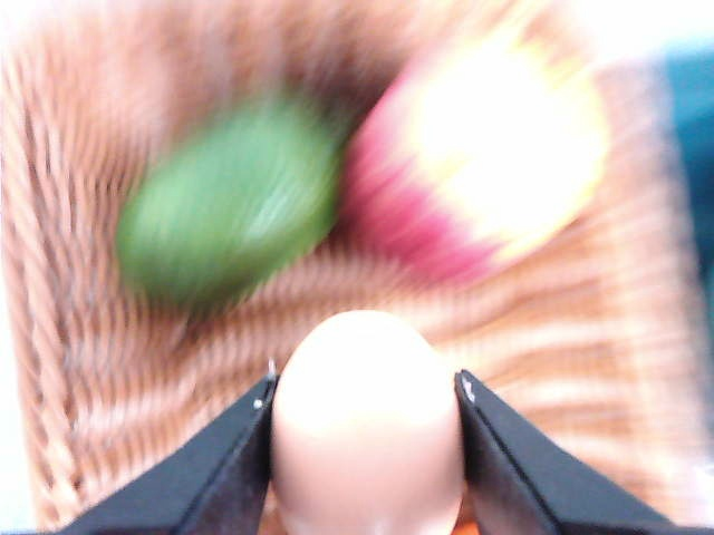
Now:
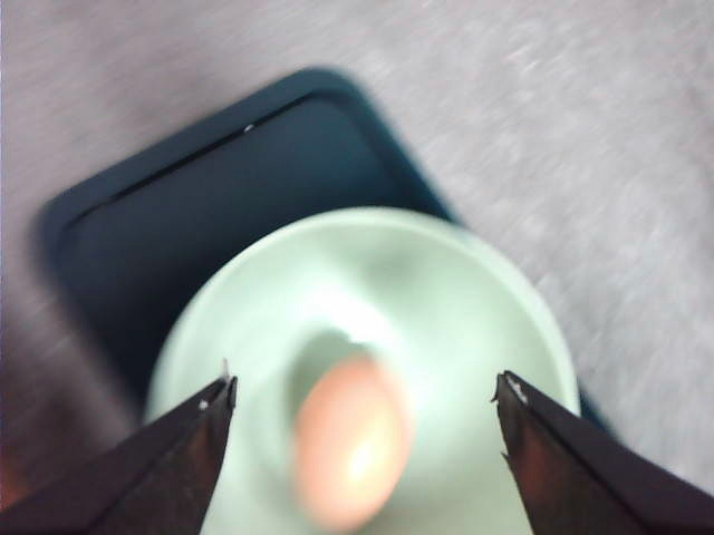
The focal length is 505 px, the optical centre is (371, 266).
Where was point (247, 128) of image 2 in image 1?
out of view
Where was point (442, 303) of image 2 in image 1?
out of view
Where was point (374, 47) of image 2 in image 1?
out of view
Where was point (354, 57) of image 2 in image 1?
out of view
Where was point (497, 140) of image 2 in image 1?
out of view
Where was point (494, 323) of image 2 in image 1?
out of view
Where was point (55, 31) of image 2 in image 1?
out of view
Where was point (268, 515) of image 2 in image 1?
out of view
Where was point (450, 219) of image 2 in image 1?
out of view
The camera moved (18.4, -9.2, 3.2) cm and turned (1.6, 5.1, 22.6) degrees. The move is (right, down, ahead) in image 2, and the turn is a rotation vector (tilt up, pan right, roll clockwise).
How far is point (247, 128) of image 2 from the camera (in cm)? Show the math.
In image 1: out of view, so can't triangulate
Depth ≈ 23.6 cm
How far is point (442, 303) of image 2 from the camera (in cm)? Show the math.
In image 1: out of view, so can't triangulate
Depth ≈ 21.0 cm
